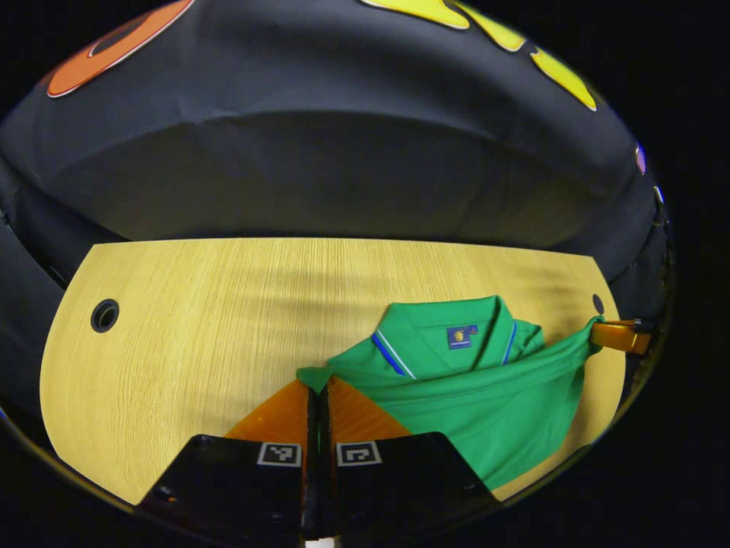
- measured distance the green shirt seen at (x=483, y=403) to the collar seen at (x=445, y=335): 9.0 cm
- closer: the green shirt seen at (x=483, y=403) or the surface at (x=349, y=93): the surface at (x=349, y=93)
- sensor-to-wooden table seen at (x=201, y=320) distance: 19.5 cm
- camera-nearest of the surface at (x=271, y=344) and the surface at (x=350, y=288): the surface at (x=271, y=344)
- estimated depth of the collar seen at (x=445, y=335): 22.9 cm
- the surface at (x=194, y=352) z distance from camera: 17.3 cm
